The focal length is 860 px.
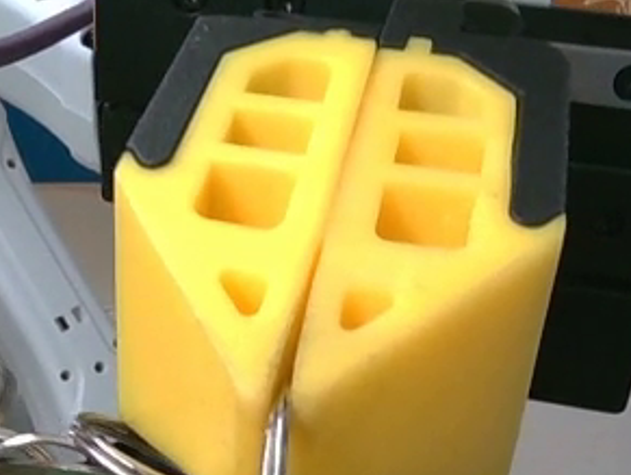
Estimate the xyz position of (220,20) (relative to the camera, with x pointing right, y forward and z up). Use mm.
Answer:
(-13, 118, 30)

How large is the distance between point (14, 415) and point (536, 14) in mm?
613

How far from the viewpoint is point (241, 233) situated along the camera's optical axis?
8.6cm

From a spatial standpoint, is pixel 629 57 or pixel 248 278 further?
pixel 629 57

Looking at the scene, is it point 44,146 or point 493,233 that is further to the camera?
point 44,146

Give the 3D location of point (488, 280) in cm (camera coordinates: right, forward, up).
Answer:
(1.7, 8.3, -0.4)

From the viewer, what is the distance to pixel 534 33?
14.0cm

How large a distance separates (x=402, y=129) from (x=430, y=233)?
14 millimetres

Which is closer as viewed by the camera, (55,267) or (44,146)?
(55,267)

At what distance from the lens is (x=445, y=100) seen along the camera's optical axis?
110mm

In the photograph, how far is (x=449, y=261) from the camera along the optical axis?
0.084 meters

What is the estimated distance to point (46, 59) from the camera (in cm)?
29.8

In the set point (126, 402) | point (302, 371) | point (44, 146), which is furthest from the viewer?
point (44, 146)

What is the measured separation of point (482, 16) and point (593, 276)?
0.158 feet

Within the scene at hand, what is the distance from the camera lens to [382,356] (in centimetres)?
7.6

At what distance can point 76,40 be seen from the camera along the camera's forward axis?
0.286 meters

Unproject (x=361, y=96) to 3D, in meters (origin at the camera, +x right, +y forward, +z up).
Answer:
(0.005, 0.104, 0.017)

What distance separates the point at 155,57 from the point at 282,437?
8.8 centimetres

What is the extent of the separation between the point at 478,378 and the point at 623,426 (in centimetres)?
62.4

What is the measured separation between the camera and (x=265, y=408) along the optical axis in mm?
72

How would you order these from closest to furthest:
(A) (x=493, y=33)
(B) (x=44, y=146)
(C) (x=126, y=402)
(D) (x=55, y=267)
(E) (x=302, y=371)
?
(E) (x=302, y=371)
(C) (x=126, y=402)
(A) (x=493, y=33)
(D) (x=55, y=267)
(B) (x=44, y=146)

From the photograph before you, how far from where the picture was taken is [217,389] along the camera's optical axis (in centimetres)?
7.6
